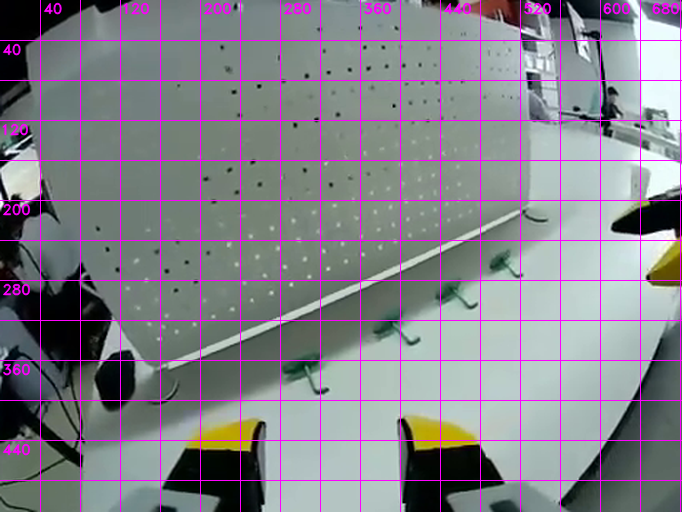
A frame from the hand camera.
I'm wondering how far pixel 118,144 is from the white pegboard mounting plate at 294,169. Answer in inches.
7.4 inches
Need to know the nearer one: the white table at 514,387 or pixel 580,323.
the white table at 514,387
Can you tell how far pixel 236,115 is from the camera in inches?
10.6 inches
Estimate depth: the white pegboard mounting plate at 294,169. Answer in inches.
12.6 inches
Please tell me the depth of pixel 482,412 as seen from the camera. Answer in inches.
8.9 inches
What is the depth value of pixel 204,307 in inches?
13.0 inches
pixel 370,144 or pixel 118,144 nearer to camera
pixel 118,144
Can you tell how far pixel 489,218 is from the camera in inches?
19.6 inches
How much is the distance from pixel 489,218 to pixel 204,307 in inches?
18.5 inches
